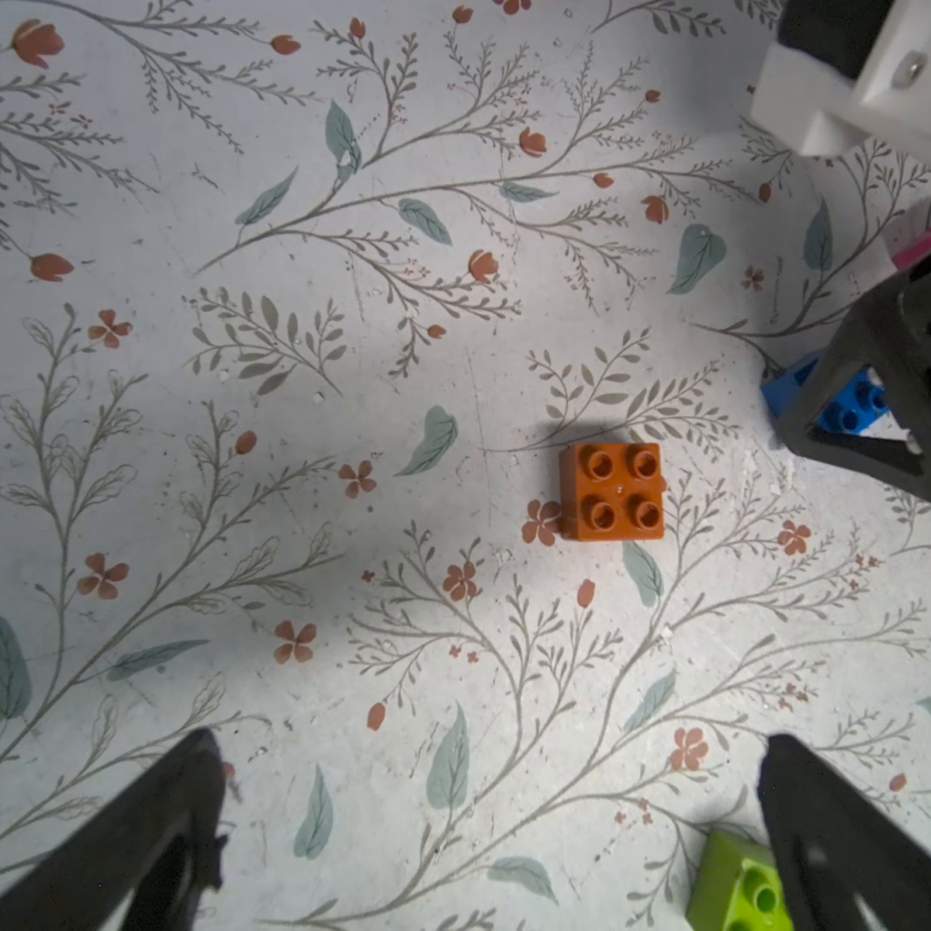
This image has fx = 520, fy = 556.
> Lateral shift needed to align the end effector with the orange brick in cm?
3.5 centimeters right
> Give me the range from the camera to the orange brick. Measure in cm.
17.9 centimeters
